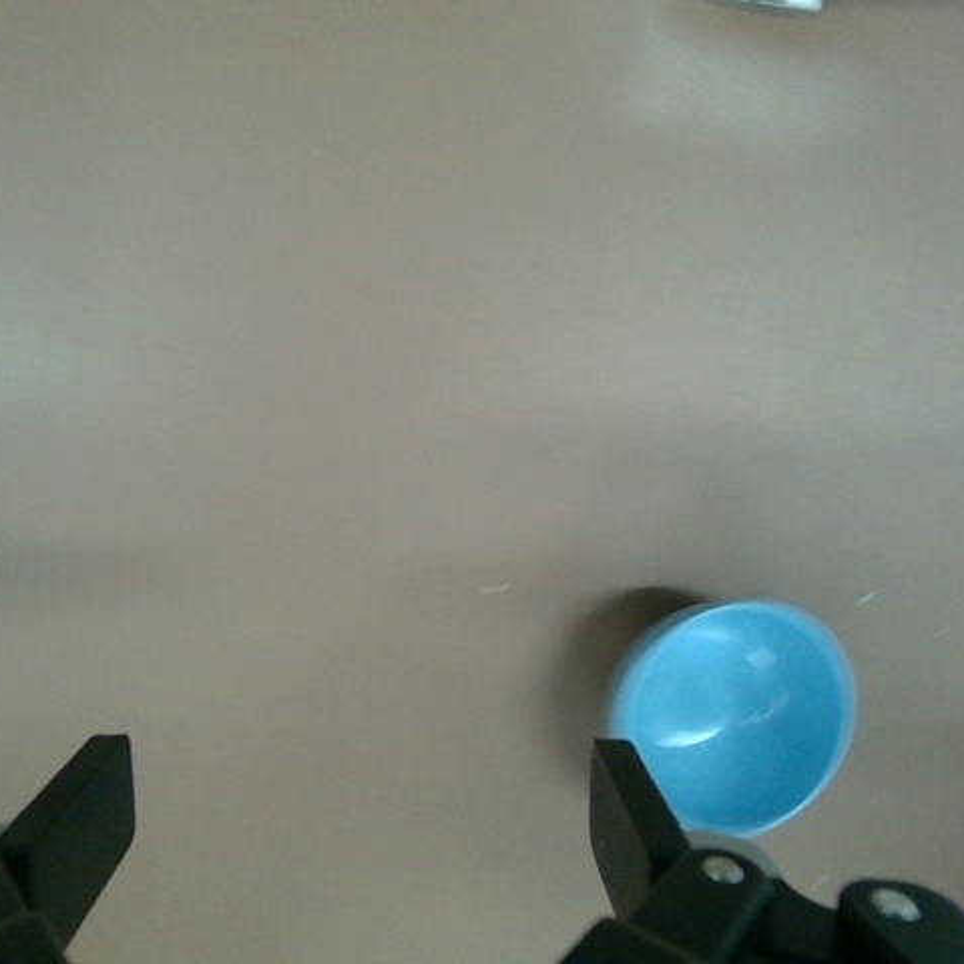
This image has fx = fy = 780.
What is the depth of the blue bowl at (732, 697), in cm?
44.2
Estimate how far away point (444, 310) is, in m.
0.429
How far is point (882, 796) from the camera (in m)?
0.498
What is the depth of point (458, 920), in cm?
47.8
